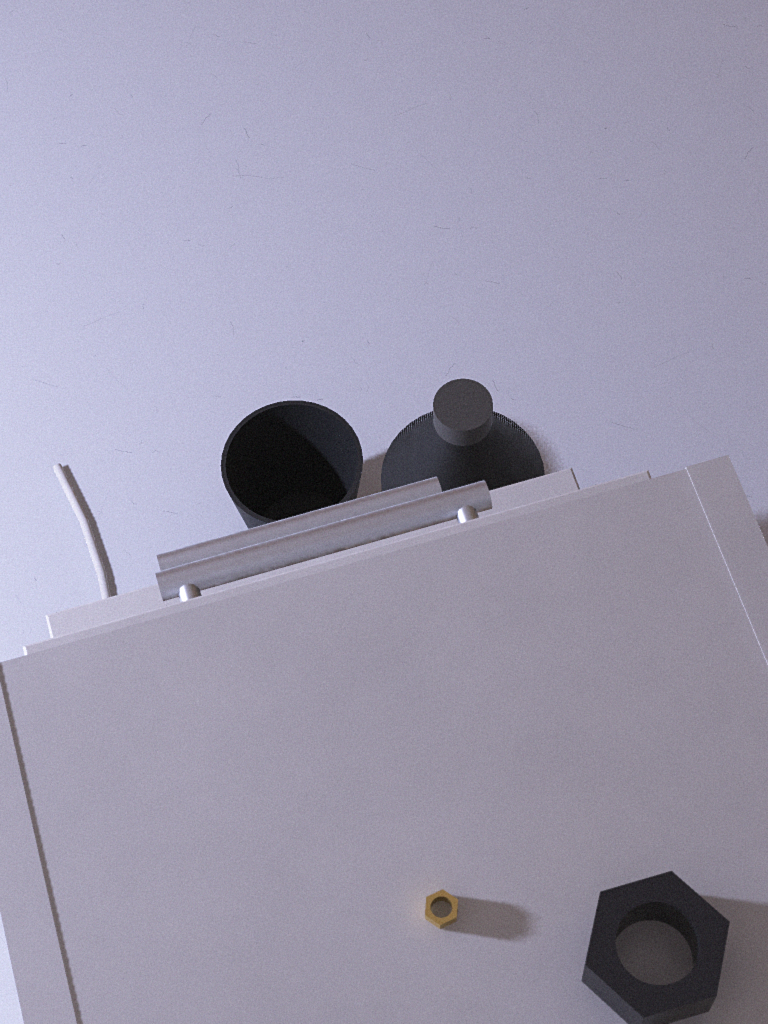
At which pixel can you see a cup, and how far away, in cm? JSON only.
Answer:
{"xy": [290, 462], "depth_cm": 130.0}

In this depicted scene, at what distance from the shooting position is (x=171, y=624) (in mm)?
654

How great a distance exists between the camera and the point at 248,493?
1.286 metres

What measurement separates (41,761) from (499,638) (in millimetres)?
152

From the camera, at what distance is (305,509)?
4.338ft

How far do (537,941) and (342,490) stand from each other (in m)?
0.714

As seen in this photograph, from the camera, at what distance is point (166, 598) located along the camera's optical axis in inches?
28.70

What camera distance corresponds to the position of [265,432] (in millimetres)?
1266

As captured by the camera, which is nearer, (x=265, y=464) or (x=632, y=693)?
(x=632, y=693)

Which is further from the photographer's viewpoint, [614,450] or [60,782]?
[614,450]

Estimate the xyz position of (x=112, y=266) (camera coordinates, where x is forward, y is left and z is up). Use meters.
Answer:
(1.419, 0.193, 0.174)

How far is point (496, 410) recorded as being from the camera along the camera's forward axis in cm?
135.5

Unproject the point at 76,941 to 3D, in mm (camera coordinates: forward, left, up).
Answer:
(608, 93, -131)

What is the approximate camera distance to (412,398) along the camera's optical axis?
1.362 meters

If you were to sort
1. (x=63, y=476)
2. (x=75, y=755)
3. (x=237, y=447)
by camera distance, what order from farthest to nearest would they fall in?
(x=63, y=476) > (x=237, y=447) > (x=75, y=755)

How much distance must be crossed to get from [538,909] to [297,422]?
2.261 feet

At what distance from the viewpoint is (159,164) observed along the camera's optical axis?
1.457m

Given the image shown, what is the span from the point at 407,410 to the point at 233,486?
6.50 inches
